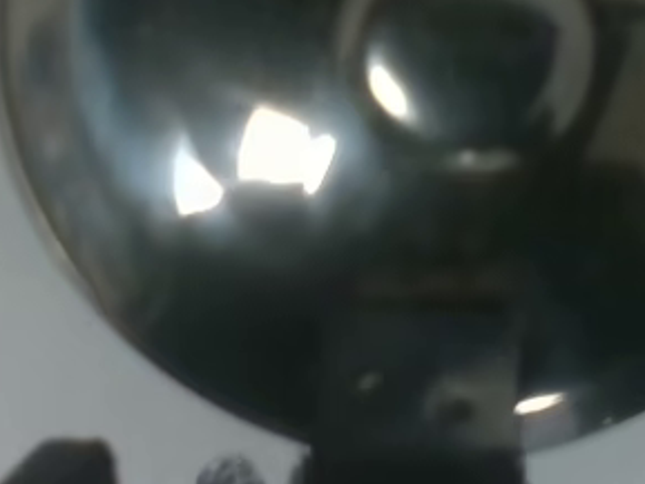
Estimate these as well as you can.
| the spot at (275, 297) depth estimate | 4.2 inches |
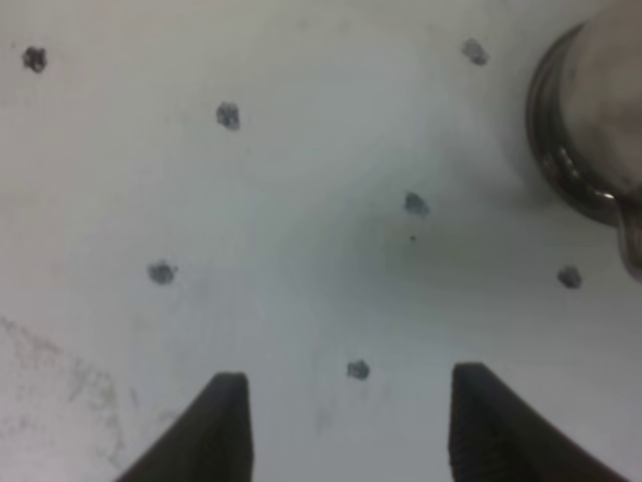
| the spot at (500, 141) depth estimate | 10.4 inches |
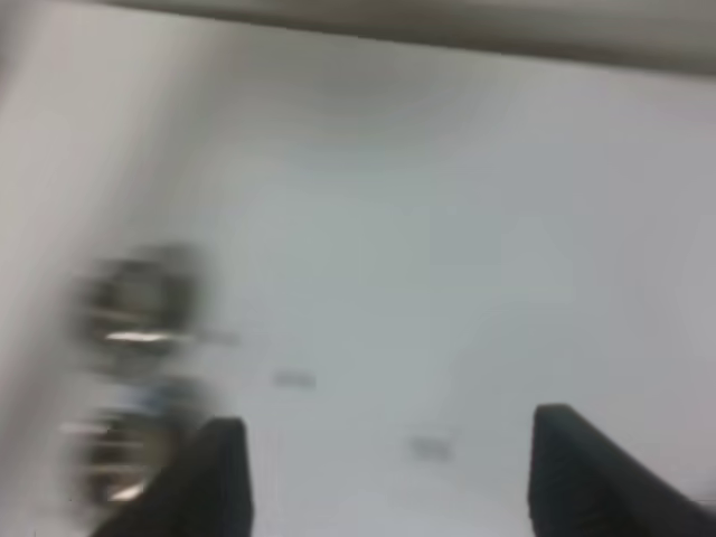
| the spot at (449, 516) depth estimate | 12.4 inches |
